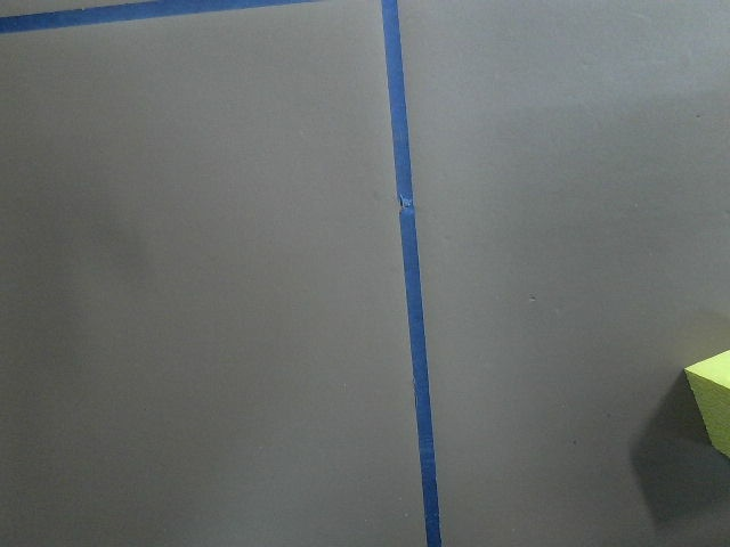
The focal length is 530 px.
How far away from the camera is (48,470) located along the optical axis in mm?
356

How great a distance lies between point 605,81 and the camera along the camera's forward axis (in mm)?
332

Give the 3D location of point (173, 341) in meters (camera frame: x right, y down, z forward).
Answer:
(-0.125, 0.042, 0.347)

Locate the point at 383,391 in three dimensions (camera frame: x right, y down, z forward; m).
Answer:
(0.012, 0.076, 0.352)

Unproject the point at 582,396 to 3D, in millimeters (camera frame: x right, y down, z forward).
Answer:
(144, 80, 354)

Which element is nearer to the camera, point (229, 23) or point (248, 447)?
point (229, 23)

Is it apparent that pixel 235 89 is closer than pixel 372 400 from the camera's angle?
Yes

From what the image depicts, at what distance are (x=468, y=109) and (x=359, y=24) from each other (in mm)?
85

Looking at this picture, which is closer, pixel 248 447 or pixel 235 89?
pixel 235 89

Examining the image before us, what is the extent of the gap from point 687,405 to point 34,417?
17.17 inches

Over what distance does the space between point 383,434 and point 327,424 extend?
38 mm

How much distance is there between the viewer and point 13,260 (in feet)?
1.119

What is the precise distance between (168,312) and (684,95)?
0.358 m

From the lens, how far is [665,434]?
35.7 centimetres

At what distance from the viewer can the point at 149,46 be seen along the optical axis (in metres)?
0.328

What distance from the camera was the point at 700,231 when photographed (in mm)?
343

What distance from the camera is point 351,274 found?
0.344 meters

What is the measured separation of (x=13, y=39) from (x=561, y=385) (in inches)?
16.28

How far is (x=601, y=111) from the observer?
0.334 m

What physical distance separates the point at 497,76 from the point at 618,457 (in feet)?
0.867

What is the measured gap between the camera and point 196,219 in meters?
0.339
